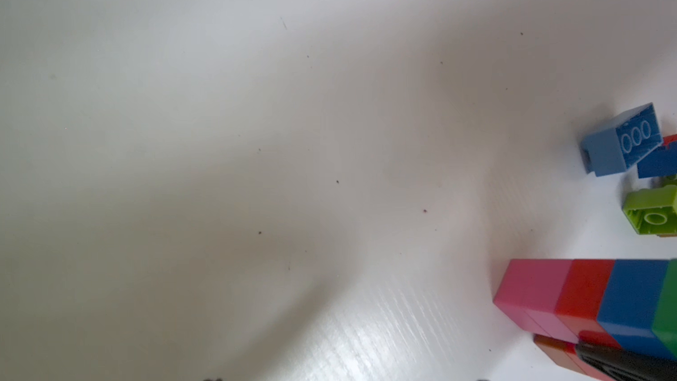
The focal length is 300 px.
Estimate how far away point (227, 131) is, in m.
0.129
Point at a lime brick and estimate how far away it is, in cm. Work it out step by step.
Pixel: (657, 209)
Edge pixels: (658, 188), (660, 233)
Span in the image = sqrt((660 - 658)^2 + (233 - 188)^2) = 45 px
True span ≈ 3.6 cm
Depth = focal length * true span / span in the image = 300 * 3.6 / 45 = 24.0 cm
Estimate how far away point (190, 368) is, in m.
0.119
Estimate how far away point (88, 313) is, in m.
0.107
